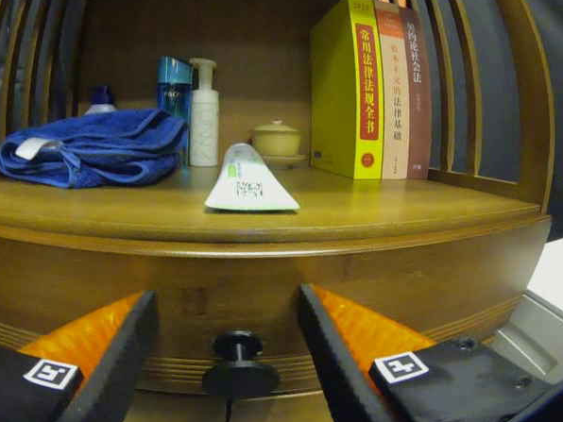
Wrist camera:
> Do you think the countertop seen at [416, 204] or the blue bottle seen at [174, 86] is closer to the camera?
The countertop
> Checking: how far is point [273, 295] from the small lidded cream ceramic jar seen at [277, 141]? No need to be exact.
0.30 m
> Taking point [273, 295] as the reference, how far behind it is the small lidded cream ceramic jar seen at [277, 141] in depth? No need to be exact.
0.26 m
